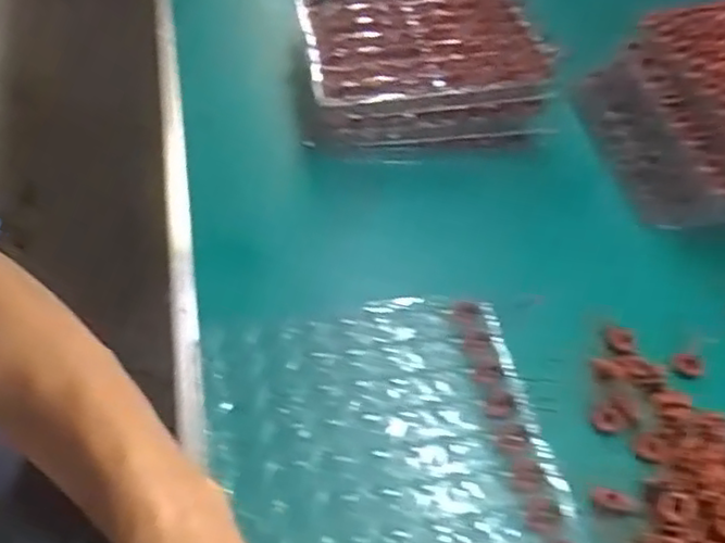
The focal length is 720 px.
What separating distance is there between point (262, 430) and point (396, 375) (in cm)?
13.3

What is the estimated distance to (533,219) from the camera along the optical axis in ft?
2.70

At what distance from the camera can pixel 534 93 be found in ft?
2.79

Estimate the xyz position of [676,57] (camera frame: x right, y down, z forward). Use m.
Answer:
(0.374, -0.257, 0.864)

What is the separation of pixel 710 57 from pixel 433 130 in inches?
13.15

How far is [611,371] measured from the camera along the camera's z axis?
69.0 centimetres

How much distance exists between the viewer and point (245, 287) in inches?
27.42

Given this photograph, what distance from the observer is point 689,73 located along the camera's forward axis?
33.28 inches

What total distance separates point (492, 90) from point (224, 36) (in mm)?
525

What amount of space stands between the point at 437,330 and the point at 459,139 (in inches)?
10.86

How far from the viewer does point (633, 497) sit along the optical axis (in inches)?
24.08

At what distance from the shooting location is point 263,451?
602 millimetres

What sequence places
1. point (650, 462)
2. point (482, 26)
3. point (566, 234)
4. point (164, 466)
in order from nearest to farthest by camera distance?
1. point (164, 466)
2. point (650, 462)
3. point (566, 234)
4. point (482, 26)

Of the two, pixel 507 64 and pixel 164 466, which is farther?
pixel 507 64

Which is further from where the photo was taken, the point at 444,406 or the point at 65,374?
the point at 444,406

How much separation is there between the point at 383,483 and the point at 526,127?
1.620 feet

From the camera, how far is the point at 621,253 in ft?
2.67

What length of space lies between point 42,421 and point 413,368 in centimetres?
40.2

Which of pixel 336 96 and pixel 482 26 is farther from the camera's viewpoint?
pixel 482 26

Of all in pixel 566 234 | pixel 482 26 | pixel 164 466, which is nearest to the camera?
pixel 164 466

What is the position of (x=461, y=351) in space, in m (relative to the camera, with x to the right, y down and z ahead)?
(0.094, 0.075, 0.689)

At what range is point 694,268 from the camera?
0.81 m

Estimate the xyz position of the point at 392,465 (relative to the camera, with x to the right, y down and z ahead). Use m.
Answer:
(0.025, 0.162, 0.608)
